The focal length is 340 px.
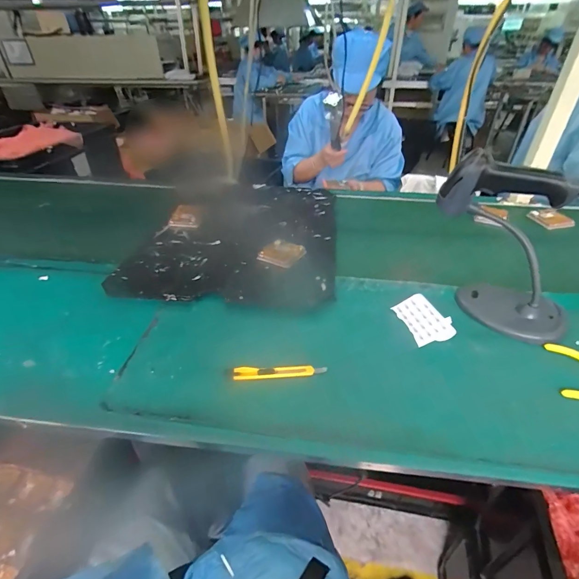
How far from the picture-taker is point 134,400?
464 millimetres

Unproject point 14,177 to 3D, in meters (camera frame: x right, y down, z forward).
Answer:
(-0.933, -0.380, 1.137)

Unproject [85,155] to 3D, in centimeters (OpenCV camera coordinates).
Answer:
(-88.0, -57.9, 144.5)

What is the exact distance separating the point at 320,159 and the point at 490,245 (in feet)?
2.061

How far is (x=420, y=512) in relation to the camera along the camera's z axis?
3.397 feet

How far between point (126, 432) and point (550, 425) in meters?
0.531

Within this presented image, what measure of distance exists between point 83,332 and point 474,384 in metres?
0.620

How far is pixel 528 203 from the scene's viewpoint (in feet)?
3.107

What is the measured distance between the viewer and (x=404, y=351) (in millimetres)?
526

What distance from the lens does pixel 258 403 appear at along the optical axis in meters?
0.458

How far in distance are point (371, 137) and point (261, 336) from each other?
105.4 cm

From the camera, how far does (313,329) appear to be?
21.76 inches

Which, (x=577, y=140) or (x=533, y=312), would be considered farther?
(x=577, y=140)

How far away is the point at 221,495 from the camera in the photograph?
0.594 meters

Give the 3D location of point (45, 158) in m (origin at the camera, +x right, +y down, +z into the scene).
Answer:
(-0.972, -0.523, 1.336)

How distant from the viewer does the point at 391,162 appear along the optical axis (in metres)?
1.330

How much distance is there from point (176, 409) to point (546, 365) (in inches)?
20.77

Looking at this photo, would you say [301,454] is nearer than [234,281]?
Yes

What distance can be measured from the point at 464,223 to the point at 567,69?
405mm

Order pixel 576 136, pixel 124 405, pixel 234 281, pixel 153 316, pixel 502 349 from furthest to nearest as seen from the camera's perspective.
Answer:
pixel 576 136 → pixel 234 281 → pixel 153 316 → pixel 502 349 → pixel 124 405

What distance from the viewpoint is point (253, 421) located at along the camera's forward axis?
0.437m

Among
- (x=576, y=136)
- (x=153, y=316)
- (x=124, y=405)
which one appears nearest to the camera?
(x=124, y=405)

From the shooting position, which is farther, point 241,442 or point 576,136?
point 576,136
